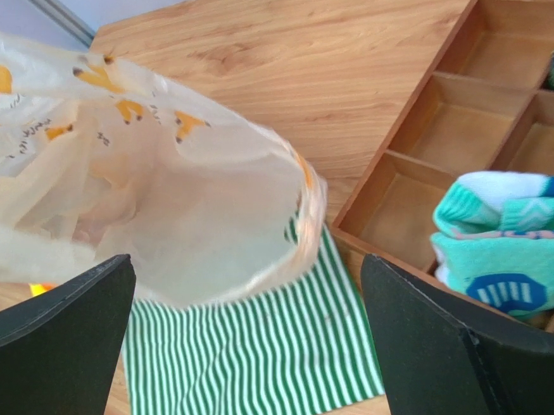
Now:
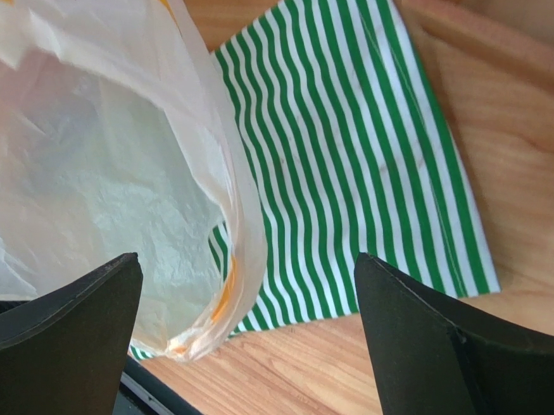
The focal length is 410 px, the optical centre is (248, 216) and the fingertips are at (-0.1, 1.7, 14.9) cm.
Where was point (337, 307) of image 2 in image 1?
[303, 413]
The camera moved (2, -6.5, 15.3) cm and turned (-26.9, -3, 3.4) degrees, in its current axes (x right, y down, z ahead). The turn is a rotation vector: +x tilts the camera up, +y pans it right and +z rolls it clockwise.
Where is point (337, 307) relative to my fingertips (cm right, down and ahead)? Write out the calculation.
Same point in image 1: (303, 413)
Lens distortion: small
With the camera's turn undone = (303, 413) rotated by (26.9, 3, -3.4) degrees = (324, 204)
Shift in y = 204 − 307 = -103 px
Pixels from centre = 204 − 216 = -12 px
Depth = (focal length × move down − pixels from centre × move ahead) / shift = (410 × (-6.5) − (-12) × 15.3) / (-103) = (-2665 − (-183.6)) / (-103) = -2481.4 / (-103) = 24.1 cm
Right of the camera = (x − centre x) × depth / focal length = (337 − 248) × 24.1 / 410 = 5.2 cm
Down from the camera = (y − centre y) × depth / focal length = (307 − 216) × 24.1 / 410 = 5.3 cm
Offset = (right, down, depth) − fingertips = (5.2, 5.3, 24.1) − (-0.1, 1.7, 14.9) = (5.3, 3.6, 9.2) cm
Would the fingertips close on that exact spot? no
